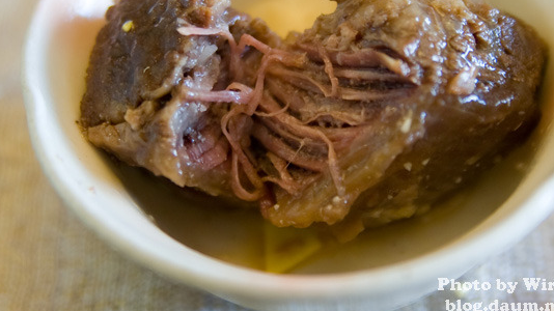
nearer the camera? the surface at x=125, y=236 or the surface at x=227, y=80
the surface at x=125, y=236

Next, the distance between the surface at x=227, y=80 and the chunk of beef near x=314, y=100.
roughly 1.6 cm

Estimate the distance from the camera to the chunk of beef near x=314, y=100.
roughly 14.0 cm

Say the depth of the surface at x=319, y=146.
roughly 13.7 cm

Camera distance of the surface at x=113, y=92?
roughly 14.1 cm

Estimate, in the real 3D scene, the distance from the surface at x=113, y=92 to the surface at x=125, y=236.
roughly 3.0 cm

